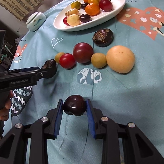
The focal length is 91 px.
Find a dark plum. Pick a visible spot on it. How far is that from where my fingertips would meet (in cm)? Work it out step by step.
Where the fingertips would meet: pixel (75, 104), depth ≈ 12.9 cm
Dark plum: pixel (74, 105), depth ≈ 10.7 cm
Ahead = object depth - fingertip depth = 10.7 - 12.9 = -2.2 cm
Right of the fingertips ≈ -0.2 cm
Down from the fingertips ≈ -0.5 cm
Distance = √(ahead² + right² + down²) = √((-2.2)² + (-0.2)² + (-0.5)²) = 2.3 cm
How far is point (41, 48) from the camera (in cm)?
29.8
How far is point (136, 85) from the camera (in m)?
0.11
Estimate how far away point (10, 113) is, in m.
0.27
